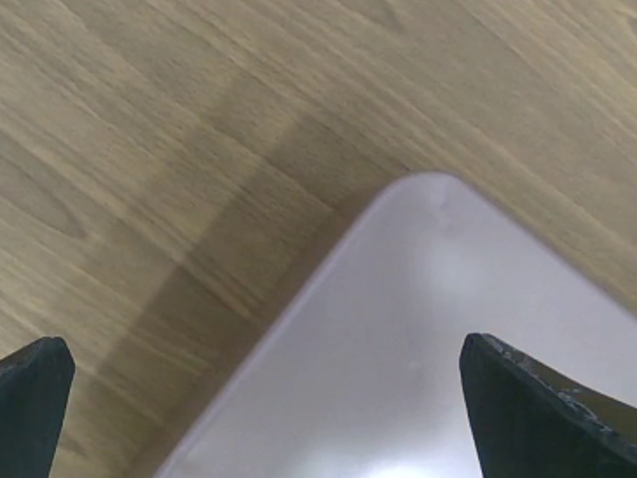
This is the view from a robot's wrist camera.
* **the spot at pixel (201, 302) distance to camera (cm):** 28
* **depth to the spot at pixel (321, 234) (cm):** 28
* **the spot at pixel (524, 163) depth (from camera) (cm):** 30
